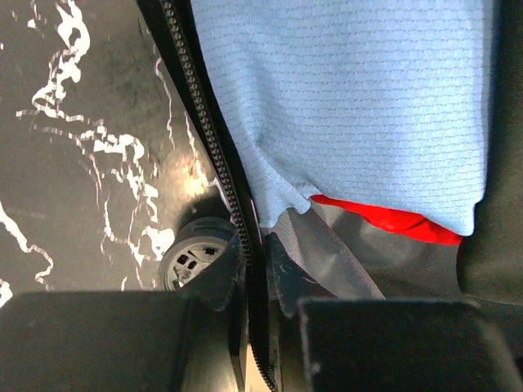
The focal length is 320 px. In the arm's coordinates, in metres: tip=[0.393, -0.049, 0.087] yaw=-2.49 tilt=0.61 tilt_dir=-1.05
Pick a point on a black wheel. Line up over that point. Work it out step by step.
Black wheel: at (192, 257)
Spot straight below the gripper: (258, 240)
Error right in the image: about -0.038 m
Error up in the image: about -0.030 m
Image right, in the arm's axes = (cos(yaw), sin(yaw)) = (cos(-2.49), sin(-2.49)) = (-0.795, -0.606)
Image up, in the arm's axes = (-sin(yaw), cos(yaw)) = (0.606, -0.795)
Move = error right * image right + error up * image up = -0.038 * (-0.795, -0.606) + (-0.030) * (0.606, -0.795) = (0.012, 0.047) m
New position = tip + move = (0.393, -0.049) + (0.012, 0.047) = (0.405, -0.002) m
Distance to move = sqrt(0.012^2 + 0.047^2) = 0.049 m
Lined up before the move (within 0.02 m)? 0.049 >= 0.02, so no
